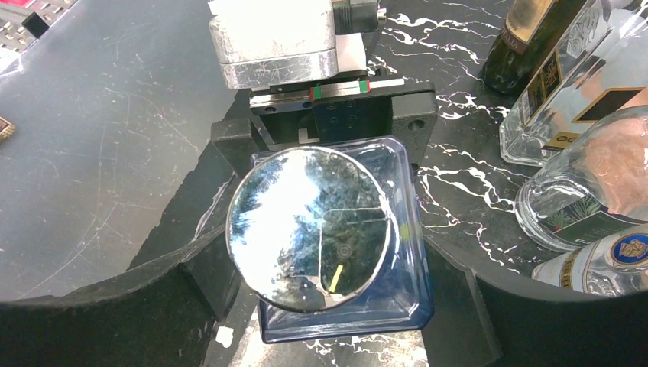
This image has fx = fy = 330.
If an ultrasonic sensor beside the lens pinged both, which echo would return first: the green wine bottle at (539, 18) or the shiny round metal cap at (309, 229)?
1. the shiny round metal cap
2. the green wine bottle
1. the shiny round metal cap
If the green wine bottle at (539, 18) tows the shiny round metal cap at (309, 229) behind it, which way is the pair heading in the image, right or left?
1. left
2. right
2. right
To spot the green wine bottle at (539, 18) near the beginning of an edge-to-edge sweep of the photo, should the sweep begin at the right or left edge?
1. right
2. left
1. right
